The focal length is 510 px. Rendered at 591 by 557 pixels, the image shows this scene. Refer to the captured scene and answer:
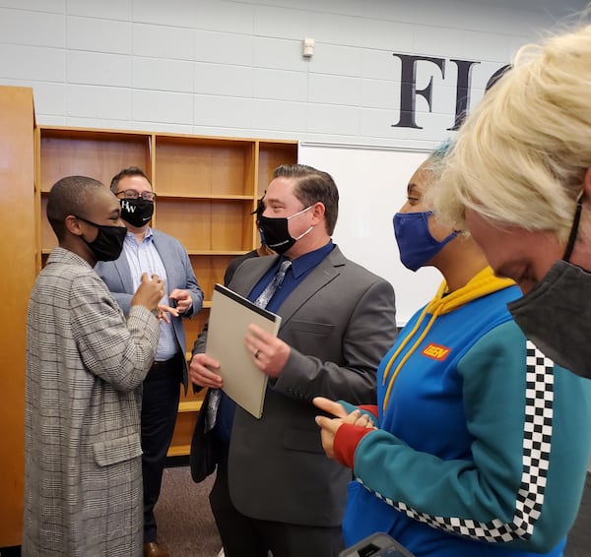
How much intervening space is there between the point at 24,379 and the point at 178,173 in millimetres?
1928

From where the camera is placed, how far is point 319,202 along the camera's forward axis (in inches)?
73.9

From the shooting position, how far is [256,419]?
1645 millimetres

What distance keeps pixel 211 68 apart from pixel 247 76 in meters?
0.28

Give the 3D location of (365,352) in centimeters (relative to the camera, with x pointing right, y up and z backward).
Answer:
(22, -24, -161)

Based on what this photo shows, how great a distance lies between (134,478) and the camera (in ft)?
6.06

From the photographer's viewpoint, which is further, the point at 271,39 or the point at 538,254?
the point at 271,39

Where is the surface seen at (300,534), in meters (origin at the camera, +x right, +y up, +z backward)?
(0.02, -0.81, -1.59)

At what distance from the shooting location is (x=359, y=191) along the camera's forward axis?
4.02 m

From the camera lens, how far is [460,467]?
85cm

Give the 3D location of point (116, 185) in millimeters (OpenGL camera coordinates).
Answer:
(-1023, 533, -2908)

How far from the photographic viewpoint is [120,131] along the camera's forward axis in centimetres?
350

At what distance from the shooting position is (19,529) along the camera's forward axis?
8.37 ft

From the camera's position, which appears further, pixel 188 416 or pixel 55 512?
pixel 188 416

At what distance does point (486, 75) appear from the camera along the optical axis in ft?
14.4

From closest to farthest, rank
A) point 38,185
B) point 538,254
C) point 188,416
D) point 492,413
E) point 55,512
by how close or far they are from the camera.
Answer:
point 538,254
point 492,413
point 55,512
point 38,185
point 188,416

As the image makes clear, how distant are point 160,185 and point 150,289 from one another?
6.82 ft

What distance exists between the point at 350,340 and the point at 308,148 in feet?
8.42

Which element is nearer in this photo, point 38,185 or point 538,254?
point 538,254

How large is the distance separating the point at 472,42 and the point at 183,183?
2.72 metres

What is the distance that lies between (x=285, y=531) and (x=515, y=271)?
52.5 inches

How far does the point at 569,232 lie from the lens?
514mm

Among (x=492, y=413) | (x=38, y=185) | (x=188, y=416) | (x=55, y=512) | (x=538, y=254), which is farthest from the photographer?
(x=188, y=416)
